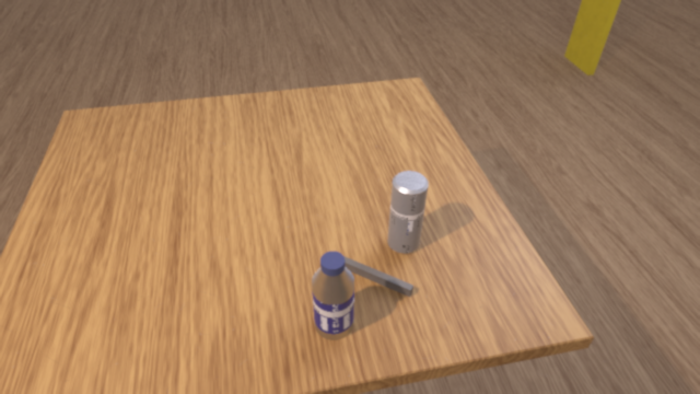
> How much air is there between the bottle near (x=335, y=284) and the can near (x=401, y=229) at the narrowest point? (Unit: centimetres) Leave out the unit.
13.6
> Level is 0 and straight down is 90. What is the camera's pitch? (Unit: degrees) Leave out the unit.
41
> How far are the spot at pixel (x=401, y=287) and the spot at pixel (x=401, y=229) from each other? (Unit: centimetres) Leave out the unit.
8.9
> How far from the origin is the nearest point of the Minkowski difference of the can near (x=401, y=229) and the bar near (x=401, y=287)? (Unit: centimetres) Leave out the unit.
5.8
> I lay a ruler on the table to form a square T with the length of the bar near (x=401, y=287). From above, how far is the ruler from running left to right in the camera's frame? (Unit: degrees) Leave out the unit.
62
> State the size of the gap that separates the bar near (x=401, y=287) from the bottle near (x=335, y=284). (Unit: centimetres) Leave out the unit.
6.6
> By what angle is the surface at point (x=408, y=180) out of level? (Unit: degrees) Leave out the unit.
0
